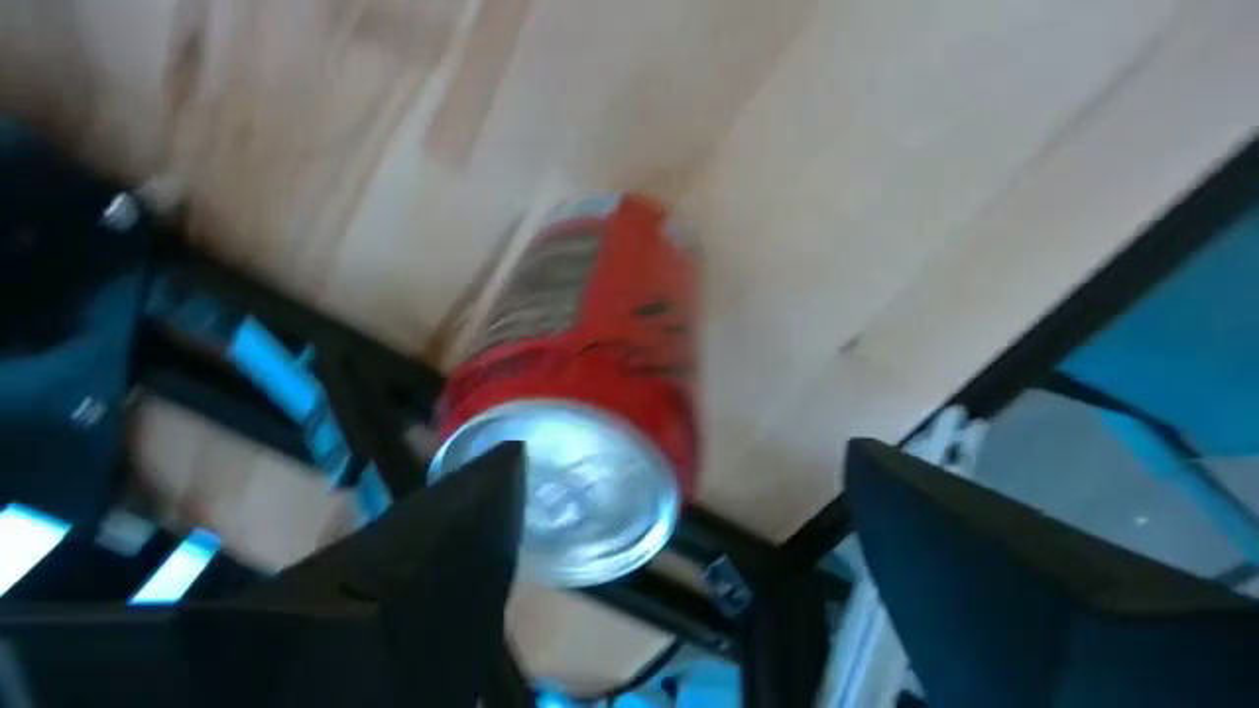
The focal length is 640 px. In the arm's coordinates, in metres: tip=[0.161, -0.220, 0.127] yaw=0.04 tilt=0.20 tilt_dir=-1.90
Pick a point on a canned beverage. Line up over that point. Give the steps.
Canned beverage: pixel (575, 380)
Where the gripper would land: (692, 214)
Offset right in the picture ≈ -0.024 m
Offset up in the picture ≈ 0.002 m
Picture right, in the arm's axes = (cos(yaw), sin(yaw)) = (cos(0.04), sin(0.04)) = (0.999, 0.040)
Picture up, in the arm's axes = (-sin(yaw), cos(yaw)) = (-0.040, 0.999)
Move = offset right · picture right + offset up · picture up = -0.024 · (0.999, 0.040) + 0.002 · (-0.040, 0.999) = (-0.024, 0.001) m
Target = tip + move = (0.161, -0.220) + (-0.024, 0.001) = (0.137, -0.219) m
Length of the move = √((-0.024)² + 0.001²) = 0.024 m
Lined up before the move (within 0.02 m)? 0.024 ≥ 0.02, so no
